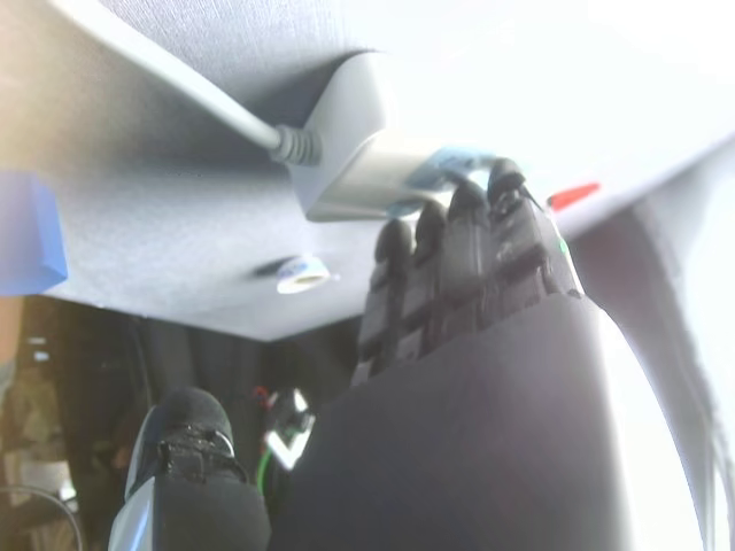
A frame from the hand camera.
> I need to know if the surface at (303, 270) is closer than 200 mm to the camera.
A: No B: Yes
A
